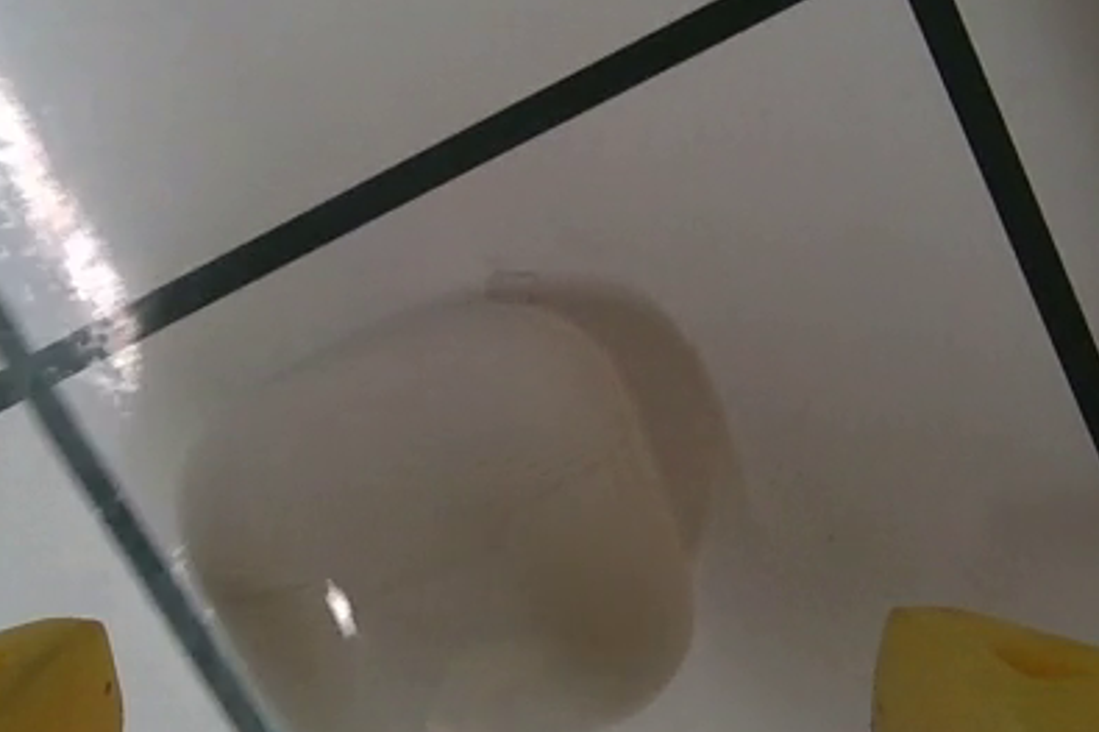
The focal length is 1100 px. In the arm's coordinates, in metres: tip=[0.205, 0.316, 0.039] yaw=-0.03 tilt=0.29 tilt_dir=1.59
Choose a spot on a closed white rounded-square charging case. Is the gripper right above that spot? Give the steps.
Closed white rounded-square charging case: at (443, 549)
Going straight down, the gripper lands at: (494, 618)
Error right in the picture ≈ -0.004 m
Error up in the picture ≈ 0.007 m
Picture right, in the arm's axes = (cos(yaw), sin(yaw)) = (cos(-0.03), sin(-0.03)) = (1.000, -0.030)
Picture up, in the arm's axes = (-sin(yaw), cos(yaw)) = (0.030, 1.000)
Move = error right × picture right + error up × picture up = -0.004 × (1.000, -0.030) + 0.007 × (0.030, 1.000) = (-0.004, 0.007) m
New position = tip + move = (0.205, 0.316) + (-0.004, 0.007) = (0.201, 0.323) m
Length of the move = √((-0.004)² + 0.007²) = 0.008 m
Lined up (within 0.02 m)? 0.008 < 0.02, so yes
